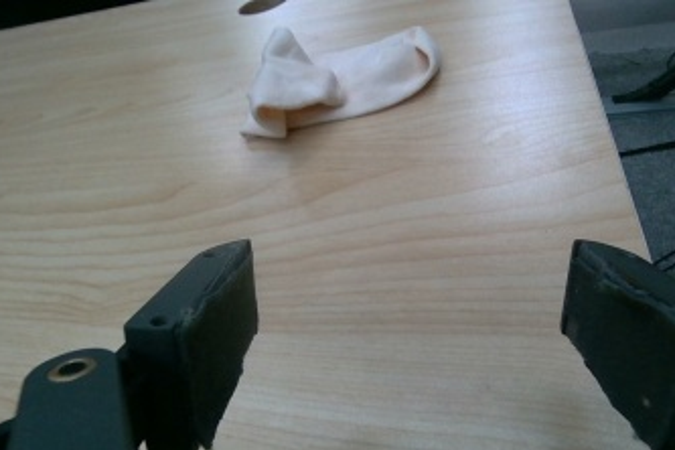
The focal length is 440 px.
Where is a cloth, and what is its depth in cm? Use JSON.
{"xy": [341, 86], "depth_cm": 26.0}
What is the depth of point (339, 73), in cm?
27.2
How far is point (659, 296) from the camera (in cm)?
7.0
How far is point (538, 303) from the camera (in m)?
0.138
